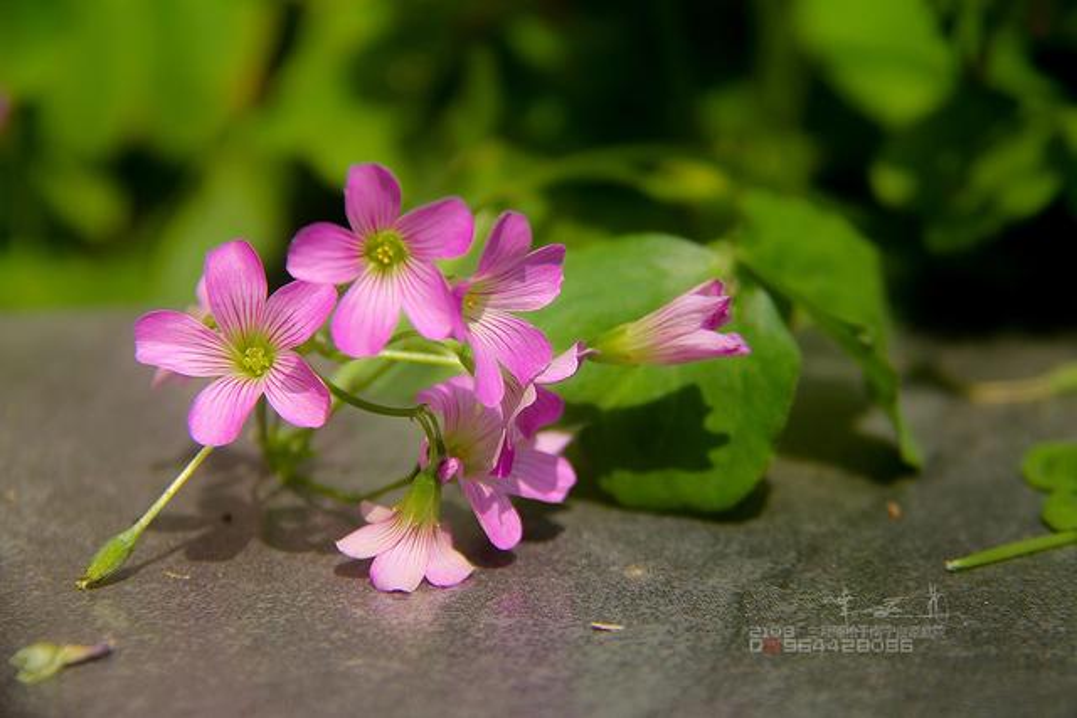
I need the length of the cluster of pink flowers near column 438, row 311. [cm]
Maybe 5.4 cm.

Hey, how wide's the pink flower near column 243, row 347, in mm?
Approximately 17 mm.

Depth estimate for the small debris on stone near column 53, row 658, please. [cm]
15.7 cm from the camera.

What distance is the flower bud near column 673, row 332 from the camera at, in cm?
I'd say 17.5 cm.

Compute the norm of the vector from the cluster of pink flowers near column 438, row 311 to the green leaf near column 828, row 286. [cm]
Roughly 5.7 cm.

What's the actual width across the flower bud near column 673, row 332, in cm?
About 0.6 cm across.

